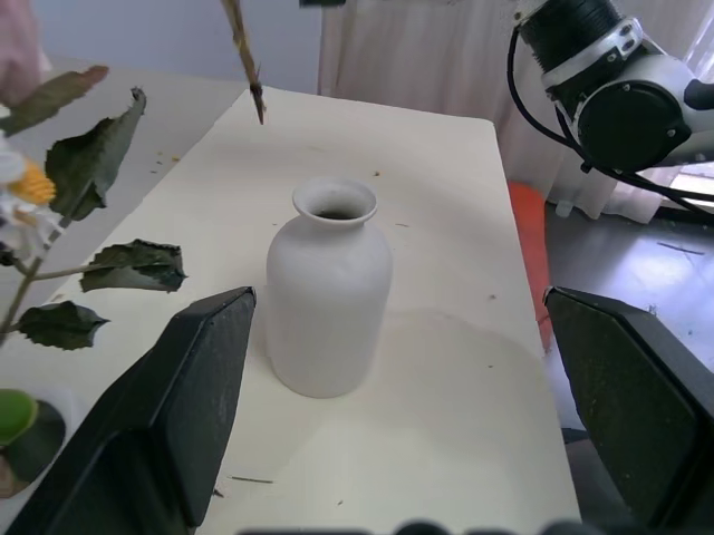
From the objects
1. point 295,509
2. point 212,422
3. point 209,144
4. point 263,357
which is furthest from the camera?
point 209,144

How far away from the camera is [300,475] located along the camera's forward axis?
260 mm

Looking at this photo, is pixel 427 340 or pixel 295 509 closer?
pixel 295 509

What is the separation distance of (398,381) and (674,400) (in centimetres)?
26.0

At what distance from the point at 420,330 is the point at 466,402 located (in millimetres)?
69

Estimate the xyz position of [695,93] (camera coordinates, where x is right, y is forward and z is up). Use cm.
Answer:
(20.8, 26.7, 10.9)

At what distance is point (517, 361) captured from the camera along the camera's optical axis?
33.8 cm

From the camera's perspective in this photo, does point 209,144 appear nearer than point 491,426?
No

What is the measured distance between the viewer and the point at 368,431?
0.28 meters

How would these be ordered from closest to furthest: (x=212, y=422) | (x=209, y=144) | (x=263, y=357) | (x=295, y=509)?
(x=212, y=422) < (x=295, y=509) < (x=263, y=357) < (x=209, y=144)

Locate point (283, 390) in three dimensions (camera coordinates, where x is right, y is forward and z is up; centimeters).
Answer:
(-5.0, 30.2, -8.3)

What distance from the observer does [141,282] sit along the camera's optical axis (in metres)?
0.12

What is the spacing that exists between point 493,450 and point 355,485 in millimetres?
92

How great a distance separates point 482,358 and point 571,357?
0.26 meters

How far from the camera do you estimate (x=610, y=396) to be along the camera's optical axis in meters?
0.08

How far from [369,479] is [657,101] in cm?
29.1

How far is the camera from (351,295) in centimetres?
24.2

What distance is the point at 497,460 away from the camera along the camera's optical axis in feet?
0.91

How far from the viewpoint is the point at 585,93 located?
30.3 centimetres

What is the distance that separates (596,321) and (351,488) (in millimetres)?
216

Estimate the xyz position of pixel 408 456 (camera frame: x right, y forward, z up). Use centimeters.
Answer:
(3.2, 27.4, -11.7)

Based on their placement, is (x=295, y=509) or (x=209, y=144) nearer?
(x=295, y=509)

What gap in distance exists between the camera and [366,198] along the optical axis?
251 millimetres
